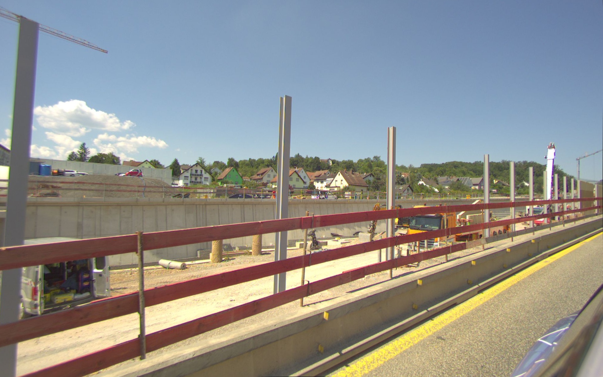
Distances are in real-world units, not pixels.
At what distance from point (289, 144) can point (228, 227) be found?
79.6ft

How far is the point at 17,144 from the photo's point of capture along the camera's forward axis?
4.58 meters

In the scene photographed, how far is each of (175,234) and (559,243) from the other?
26.0 meters

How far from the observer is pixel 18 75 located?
4566 mm

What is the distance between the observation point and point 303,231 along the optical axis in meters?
36.3

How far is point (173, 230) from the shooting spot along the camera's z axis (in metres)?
27.0

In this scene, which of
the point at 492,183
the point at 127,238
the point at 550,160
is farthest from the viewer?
the point at 550,160

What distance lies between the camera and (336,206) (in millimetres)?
41016

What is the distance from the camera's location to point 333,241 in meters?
36.0

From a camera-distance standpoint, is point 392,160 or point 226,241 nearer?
point 392,160

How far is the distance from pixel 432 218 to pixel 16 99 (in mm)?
24105

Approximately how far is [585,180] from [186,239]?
1982 inches

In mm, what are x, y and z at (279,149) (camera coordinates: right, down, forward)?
(-465, -888, 8016)

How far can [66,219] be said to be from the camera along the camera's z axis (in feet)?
72.4

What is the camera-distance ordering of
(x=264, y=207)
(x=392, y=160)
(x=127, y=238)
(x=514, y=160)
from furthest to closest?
(x=264, y=207) → (x=127, y=238) → (x=514, y=160) → (x=392, y=160)

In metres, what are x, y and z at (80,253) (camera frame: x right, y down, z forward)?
(-8.36, 2.53, 11.99)

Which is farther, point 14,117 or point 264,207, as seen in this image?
point 264,207

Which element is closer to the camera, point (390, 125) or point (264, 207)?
point (390, 125)

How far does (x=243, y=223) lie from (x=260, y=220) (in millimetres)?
2027

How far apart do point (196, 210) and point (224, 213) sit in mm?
2879

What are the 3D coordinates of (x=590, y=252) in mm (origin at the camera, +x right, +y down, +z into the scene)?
(6925, 1540, 7356)

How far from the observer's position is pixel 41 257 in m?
11.2

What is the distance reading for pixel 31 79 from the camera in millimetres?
4689
